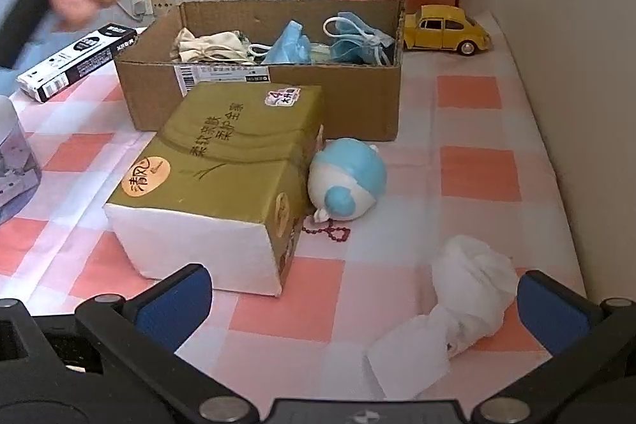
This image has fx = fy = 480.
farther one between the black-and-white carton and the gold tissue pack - The black-and-white carton.
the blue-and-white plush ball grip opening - 5 centimetres.
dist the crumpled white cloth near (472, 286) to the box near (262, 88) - 19 centimetres.
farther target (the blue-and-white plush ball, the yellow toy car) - The yellow toy car.
